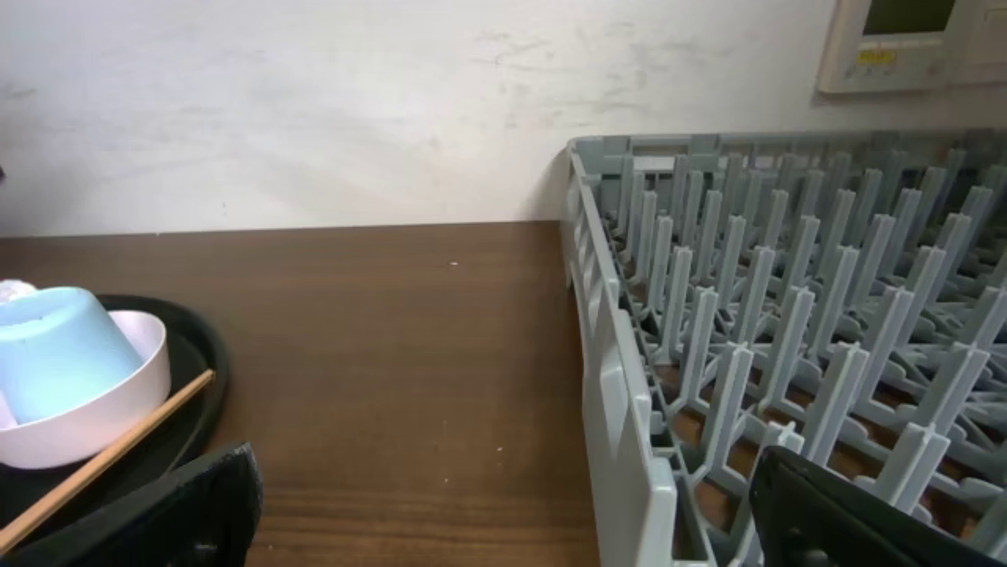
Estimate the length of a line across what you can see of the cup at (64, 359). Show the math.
True span ≈ 7.7 cm
Endpoints: (37, 291), (82, 404)
Apparent span = √((82 - 37)² + (404 - 291)²) = 122 px
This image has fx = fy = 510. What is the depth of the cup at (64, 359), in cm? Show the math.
Distance = focal length × true span / apparent span = 510 × 7.7 / 122 = 32.2 cm
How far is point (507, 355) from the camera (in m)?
0.402
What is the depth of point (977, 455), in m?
0.280
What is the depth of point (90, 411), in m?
0.299
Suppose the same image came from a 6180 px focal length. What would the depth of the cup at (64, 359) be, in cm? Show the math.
Distance = focal length × true span / apparent span = 6180 × 7.7 / 122 = 390.0 cm
